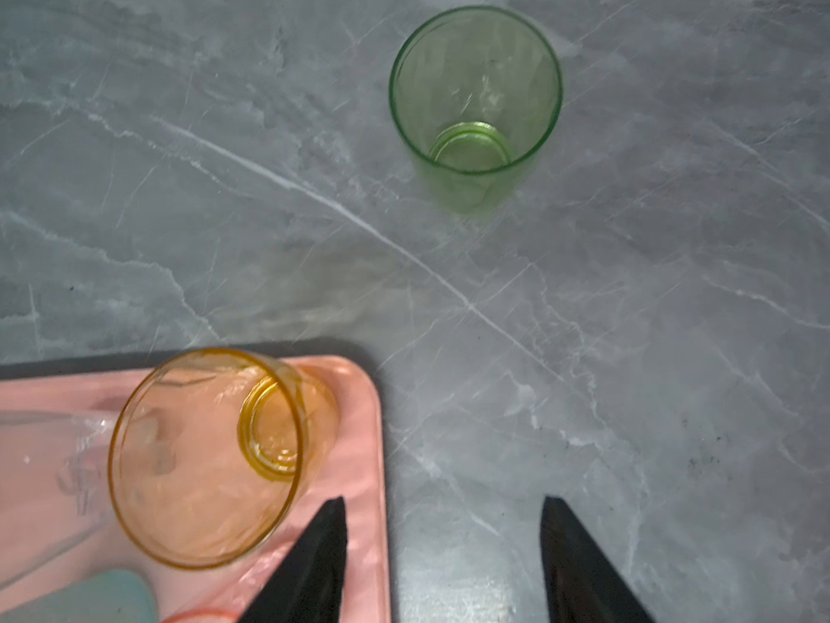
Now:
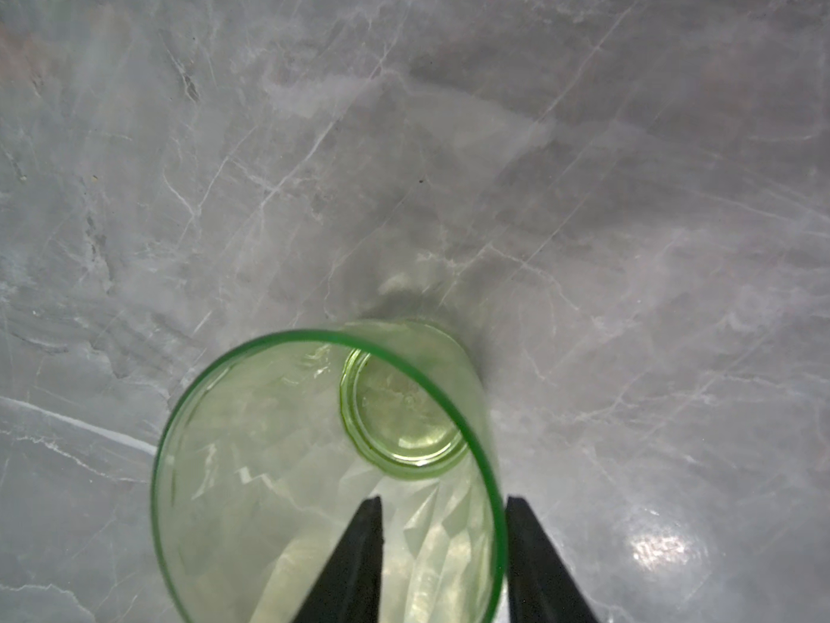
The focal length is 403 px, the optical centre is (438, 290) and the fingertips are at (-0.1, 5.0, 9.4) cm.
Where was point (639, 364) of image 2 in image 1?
[608, 179]
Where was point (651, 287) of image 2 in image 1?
[619, 139]
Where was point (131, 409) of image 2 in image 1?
[269, 149]
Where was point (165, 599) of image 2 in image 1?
[250, 284]
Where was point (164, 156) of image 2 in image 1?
[344, 7]
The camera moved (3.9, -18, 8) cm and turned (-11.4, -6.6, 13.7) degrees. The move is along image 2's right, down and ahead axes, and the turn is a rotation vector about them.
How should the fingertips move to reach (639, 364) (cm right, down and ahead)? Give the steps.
Same point in image 1: (608, 179)
Lens distortion: small
Without the rotation = (608, 179) rotated by (11.4, 6.6, -13.7) degrees = (638, 27)
Disparity in y = 27 - 364 = -337 px
Pixels from centre = 27 - 290 = -263 px
Depth = (focal length * move down - pixels from centre * move ahead) / disparity = (403 * (-18) - (-263) * 8) / (-337) = (-7254 - (-2104)) / (-337) = -5150 / (-337) = 15.3 cm
Right of the camera = (x - centre x) * depth / focal length = (639 - 438) * 15.3 / 403 = 7.6 cm
Down from the camera = (y - centre y) * depth / focal length = (364 - 290) * 15.3 / 403 = 2.8 cm
Offset = (right, down, depth) - fingertips = (7.6, 2.8, 15.3) - (-0.1, 5.0, 9.4) = (7.7, -2.2, 5.9) cm
Between the fingers? no
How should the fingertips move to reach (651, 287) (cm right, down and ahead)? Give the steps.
Same point in image 1: (619, 139)
Lens distortion: small
Without the rotation = (619, 139) rotated by (11.4, 6.6, -13.7) degrees = (644, -28)
Disparity in y = -28 - 287 = -315 px
Pixels from centre = -28 - 290 = -318 px
Depth = (focal length * move down - pixels from centre * move ahead) / disparity = (403 * (-18) - (-318) * 8) / (-315) = (-7254 - (-2544)) / (-315) = -4710 / (-315) = 15.0 cm
Right of the camera = (x - centre x) * depth / focal length = (651 - 438) * 15.0 / 403 = 7.9 cm
Down from the camera = (y - centre y) * depth / focal length = (287 - 290) * 15.0 / 403 = -0.1 cm
Offset = (right, down, depth) - fingertips = (7.9, -0.1, 15.0) - (-0.1, 5.0, 9.4) = (8.0, -5.1, 5.6) cm
Between the fingers? no
